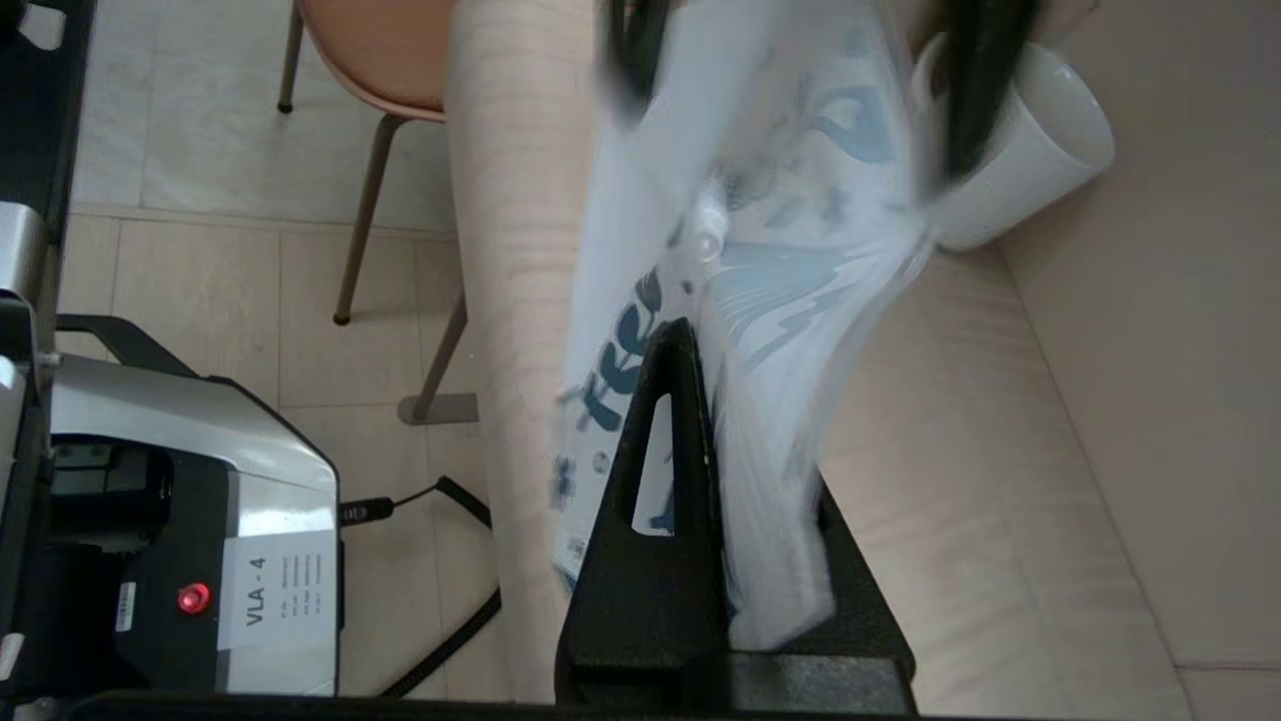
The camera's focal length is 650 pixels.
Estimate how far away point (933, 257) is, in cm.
41.3
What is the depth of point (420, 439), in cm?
96.5
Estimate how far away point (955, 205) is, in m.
0.374
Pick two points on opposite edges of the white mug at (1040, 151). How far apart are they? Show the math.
Physical span ≈ 10.5 cm
Opposite edges: (990, 239), (1082, 80)
Span in the image = sqrt((1082 - 990)^2 + (239 - 80)^2) = 184 px
